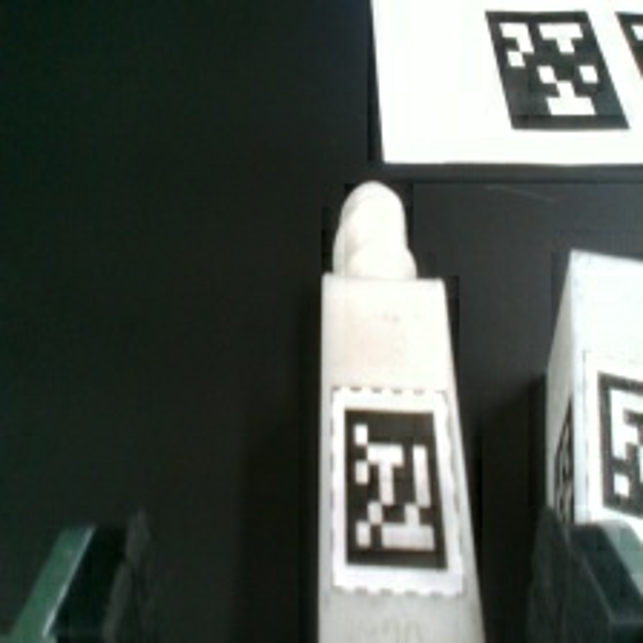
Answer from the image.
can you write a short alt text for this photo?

a long white piece with a rounded tip and a black and white square marker stuck on it, seen from a robot's gripper.

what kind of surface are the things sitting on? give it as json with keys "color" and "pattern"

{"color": "black", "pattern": "plain"}

Estimate how far from the lens the table at (144,259) is.

I'd estimate 0.154 m.

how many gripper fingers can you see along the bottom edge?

two of them

